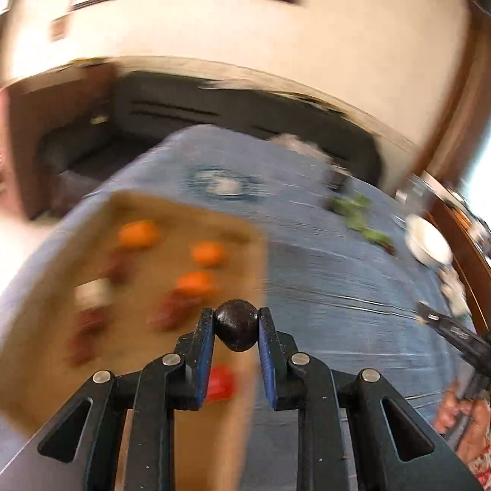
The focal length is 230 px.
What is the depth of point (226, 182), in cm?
42.7
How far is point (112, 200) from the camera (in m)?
0.268
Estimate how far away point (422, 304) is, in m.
0.328
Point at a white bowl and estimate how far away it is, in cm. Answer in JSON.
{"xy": [425, 241], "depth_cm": 46.7}
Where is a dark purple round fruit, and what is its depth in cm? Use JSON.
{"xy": [236, 317], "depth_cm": 10.7}
